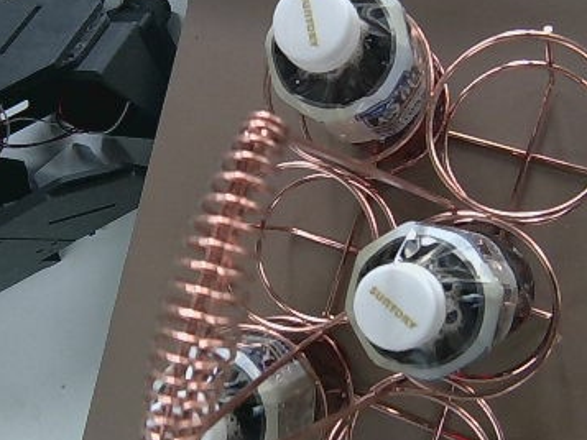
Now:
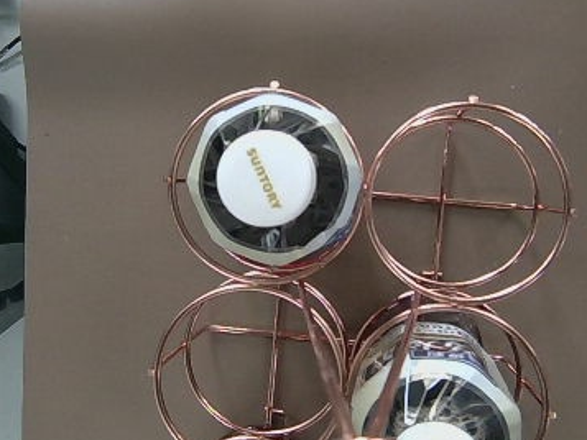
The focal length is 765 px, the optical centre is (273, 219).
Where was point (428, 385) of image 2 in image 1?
[424, 243]
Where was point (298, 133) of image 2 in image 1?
[357, 2]
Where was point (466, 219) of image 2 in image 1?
[550, 180]
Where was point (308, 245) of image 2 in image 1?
[349, 106]
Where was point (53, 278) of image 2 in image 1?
[173, 160]
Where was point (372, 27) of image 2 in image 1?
out of view
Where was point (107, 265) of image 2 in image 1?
[219, 157]
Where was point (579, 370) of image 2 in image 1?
out of view
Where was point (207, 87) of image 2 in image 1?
hidden
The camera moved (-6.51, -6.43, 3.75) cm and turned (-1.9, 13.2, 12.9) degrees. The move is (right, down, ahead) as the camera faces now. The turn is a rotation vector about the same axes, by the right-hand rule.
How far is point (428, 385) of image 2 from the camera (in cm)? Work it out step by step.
Match in image 1: (424, 243)
Lens distortion: small
Corrected for the turn = (424, 243) rotated by (1.9, -13.2, -12.9) degrees = (246, 203)
Parallax in x = 246 - 428 = -182 px
Pixels from centre = 246 - 273 = -27 px
Depth = (focal length × move right - pixels from centre × move ahead) / parallax = (765 × (-6.51) - (-27) × 3.75) / (-182) = (-4980.15 - (-101.25)) / (-182) = -4878.9 / (-182) = 26.8 cm
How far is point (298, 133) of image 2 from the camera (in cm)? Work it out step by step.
Match in image 1: (357, 2)
Lens distortion: small
Corrected for the turn = (357, 2) rotated by (1.9, -13.2, -12.9) degrees = (127, -21)
Parallax in x = 127 - 298 = -171 px
Pixels from centre = 127 - 273 = -146 px
Depth = (focal length × move right - pixels from centre × move ahead) / parallax = (765 × (-6.51) - (-146) × 3.75) / (-171) = (-4980.15 - (-547.5)) / (-171) = -4432.65 / (-171) = 25.9 cm
